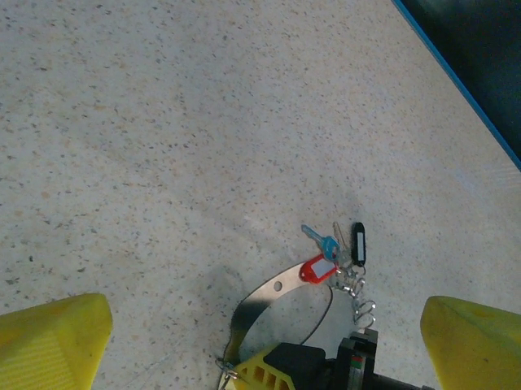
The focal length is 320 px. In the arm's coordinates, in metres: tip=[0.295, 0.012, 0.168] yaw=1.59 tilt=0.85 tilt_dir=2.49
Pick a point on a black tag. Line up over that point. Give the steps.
Black tag: at (358, 243)
Going straight down, the gripper lands at: (136, 271)
Gap right in the picture ~ 0.223 m
Gap up in the picture ~ 0.022 m
Picture right, in the arm's axes = (cos(yaw), sin(yaw)) = (cos(1.59), sin(1.59)) = (-0.019, 1.000)
Picture up, in the arm's axes = (-sin(yaw), cos(yaw)) = (-1.000, -0.019)
Move = gap right * picture right + gap up * picture up = 0.223 * (-0.019, 1.000) + 0.022 * (-1.000, -0.019) = (-0.026, 0.223) m
Goal = tip + move = (0.295, 0.012) + (-0.026, 0.223) = (0.269, 0.235) m
Length of the move = sqrt((-0.026)**2 + 0.223**2) = 0.225 m
Lined up already (within 0.02 m)? 0.225 >= 0.02, so no
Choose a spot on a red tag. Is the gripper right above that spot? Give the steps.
Red tag: at (317, 269)
Going straight down, the gripper lands at: (136, 271)
Gap right in the picture ~ 0.167 m
Gap up in the picture ~ -0.004 m
Picture right, in the arm's axes = (cos(yaw), sin(yaw)) = (cos(1.59), sin(1.59)) = (-0.019, 1.000)
Picture up, in the arm's axes = (-sin(yaw), cos(yaw)) = (-1.000, -0.019)
Move = gap right * picture right + gap up * picture up = 0.167 * (-0.019, 1.000) + (-0.004) * (-1.000, -0.019) = (0.001, 0.167) m
Goal = tip + move = (0.295, 0.012) + (0.001, 0.167) = (0.296, 0.179) m
Length of the move = sqrt(0.001**2 + 0.167**2) = 0.167 m
Lined up (within 0.02 m)? 0.167 >= 0.02, so no
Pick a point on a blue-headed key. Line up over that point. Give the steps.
Blue-headed key: at (321, 241)
Going straight down, the gripper lands at: (136, 271)
Gap right in the picture ~ 0.176 m
Gap up in the picture ~ 0.023 m
Picture right, in the arm's axes = (cos(yaw), sin(yaw)) = (cos(1.59), sin(1.59)) = (-0.019, 1.000)
Picture up, in the arm's axes = (-sin(yaw), cos(yaw)) = (-1.000, -0.019)
Move = gap right * picture right + gap up * picture up = 0.176 * (-0.019, 1.000) + 0.023 * (-1.000, -0.019) = (-0.026, 0.176) m
Goal = tip + move = (0.295, 0.012) + (-0.026, 0.176) = (0.269, 0.188) m
Length of the move = sqrt((-0.026)**2 + 0.176**2) = 0.178 m
Lined up already (within 0.02 m)? 0.178 >= 0.02, so no
